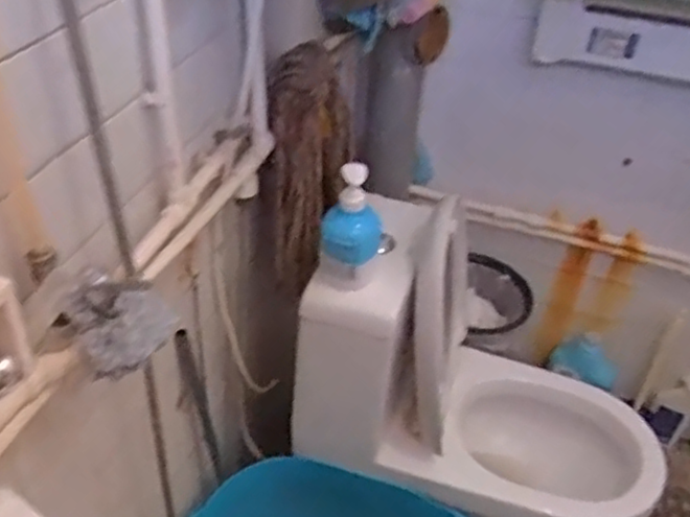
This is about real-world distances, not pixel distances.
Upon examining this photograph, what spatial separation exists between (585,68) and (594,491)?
85.7 cm

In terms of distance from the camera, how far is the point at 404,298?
1169 mm

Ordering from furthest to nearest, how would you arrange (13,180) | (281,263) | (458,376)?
(458,376) > (281,263) > (13,180)

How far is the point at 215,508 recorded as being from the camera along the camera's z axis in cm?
122.3

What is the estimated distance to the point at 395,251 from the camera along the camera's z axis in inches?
47.57

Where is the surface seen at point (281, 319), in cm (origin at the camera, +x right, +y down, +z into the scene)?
(-11.5, 10.9, 127.9)

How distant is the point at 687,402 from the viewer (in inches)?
73.00

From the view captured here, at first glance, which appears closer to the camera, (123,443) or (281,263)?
(123,443)

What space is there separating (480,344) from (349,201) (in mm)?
635

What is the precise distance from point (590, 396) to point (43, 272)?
3.734 ft

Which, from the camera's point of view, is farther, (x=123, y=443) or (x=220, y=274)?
(x=220, y=274)

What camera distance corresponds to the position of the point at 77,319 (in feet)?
2.067

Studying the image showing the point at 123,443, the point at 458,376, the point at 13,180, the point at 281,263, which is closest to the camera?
the point at 13,180

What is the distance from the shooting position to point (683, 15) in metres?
1.347

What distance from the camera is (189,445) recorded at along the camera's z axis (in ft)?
3.879

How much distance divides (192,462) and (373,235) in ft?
1.660

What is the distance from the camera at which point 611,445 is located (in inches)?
57.42

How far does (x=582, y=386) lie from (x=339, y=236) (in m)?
0.682

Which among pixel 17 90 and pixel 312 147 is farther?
pixel 312 147

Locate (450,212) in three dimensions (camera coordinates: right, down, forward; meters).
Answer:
(0.188, -0.082, 1.301)

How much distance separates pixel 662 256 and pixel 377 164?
69.7 centimetres

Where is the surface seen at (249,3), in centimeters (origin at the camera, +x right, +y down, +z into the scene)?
(-12.6, -33.3, 94.0)

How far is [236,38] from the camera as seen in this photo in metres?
0.923
